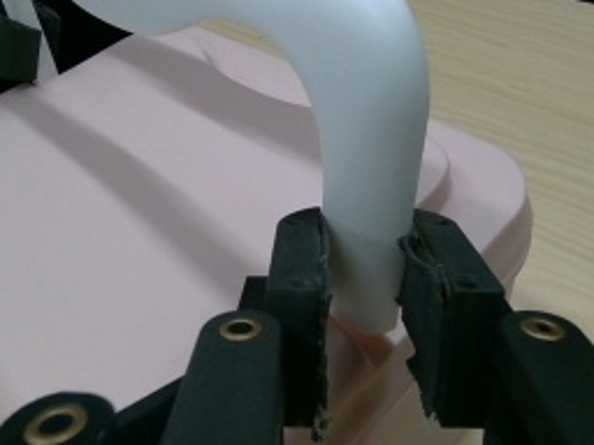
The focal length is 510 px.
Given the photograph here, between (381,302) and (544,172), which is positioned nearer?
(381,302)

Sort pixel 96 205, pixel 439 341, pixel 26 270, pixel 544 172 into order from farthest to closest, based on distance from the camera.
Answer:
1. pixel 544 172
2. pixel 96 205
3. pixel 26 270
4. pixel 439 341

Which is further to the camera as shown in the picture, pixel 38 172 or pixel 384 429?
pixel 38 172

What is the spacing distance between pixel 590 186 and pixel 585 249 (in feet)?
0.18

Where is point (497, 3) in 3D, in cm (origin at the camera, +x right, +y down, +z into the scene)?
(21.2, -23.1, 51.7)

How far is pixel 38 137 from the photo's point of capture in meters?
0.20

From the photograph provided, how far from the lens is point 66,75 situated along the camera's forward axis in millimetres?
230

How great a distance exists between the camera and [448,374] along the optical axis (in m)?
0.08

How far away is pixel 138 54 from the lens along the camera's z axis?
234 millimetres

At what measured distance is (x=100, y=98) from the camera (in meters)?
0.21

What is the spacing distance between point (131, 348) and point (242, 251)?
4.2 cm

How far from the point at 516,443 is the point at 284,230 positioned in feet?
0.17

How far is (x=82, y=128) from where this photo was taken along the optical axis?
0.20m

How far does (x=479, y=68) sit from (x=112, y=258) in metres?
0.39

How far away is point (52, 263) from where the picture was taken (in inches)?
6.02

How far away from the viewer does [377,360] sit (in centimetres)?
10.7

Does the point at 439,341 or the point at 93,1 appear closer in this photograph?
the point at 439,341

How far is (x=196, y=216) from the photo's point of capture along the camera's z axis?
164mm

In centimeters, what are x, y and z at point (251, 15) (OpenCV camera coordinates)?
(-0.8, -3.6, 8.8)

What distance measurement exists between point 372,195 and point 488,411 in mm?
40

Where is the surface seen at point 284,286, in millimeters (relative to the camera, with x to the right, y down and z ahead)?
(-2, 9, 75)

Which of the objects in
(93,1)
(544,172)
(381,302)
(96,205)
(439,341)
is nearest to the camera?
(439,341)
